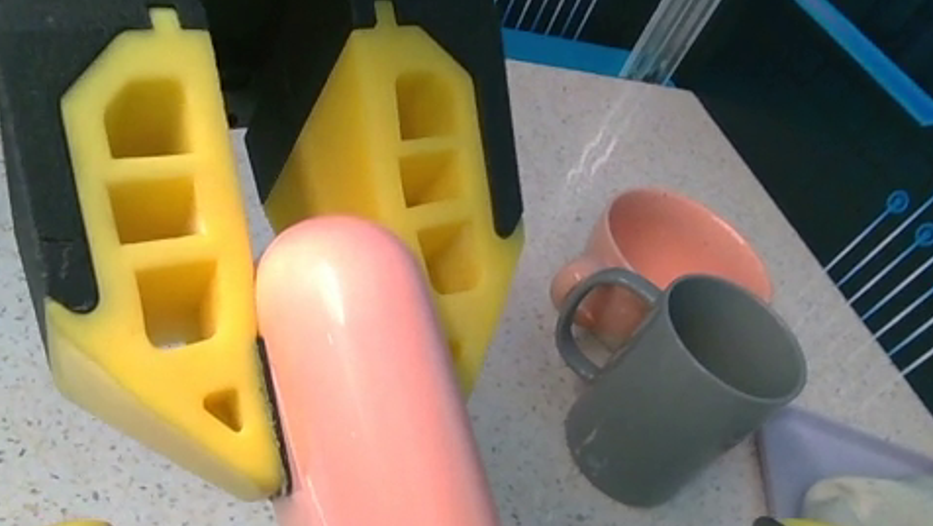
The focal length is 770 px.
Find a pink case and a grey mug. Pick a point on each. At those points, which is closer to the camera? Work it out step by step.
Pink case: pixel (389, 523), depth ≈ 8.9 cm
Grey mug: pixel (641, 405), depth ≈ 38.9 cm
Compare the depths: 8.9 < 38.9
Closer to the camera: pink case
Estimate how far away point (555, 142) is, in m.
0.669
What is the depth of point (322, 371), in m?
0.092
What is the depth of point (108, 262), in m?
0.092
